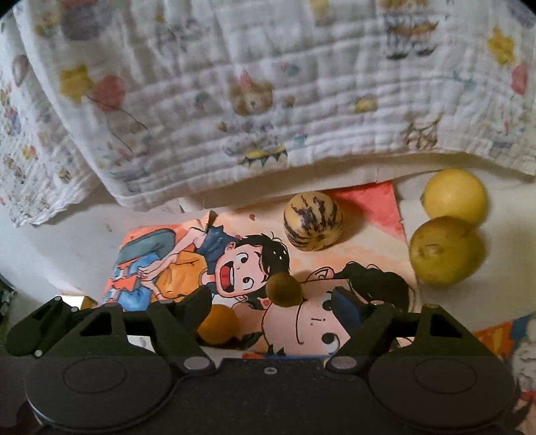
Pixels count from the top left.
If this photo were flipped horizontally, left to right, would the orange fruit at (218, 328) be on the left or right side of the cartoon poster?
right

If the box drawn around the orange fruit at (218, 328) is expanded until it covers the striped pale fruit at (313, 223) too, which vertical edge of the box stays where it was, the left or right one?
left

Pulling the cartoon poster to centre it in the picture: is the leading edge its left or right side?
left

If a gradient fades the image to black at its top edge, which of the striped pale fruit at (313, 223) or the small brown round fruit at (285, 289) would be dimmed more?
the striped pale fruit

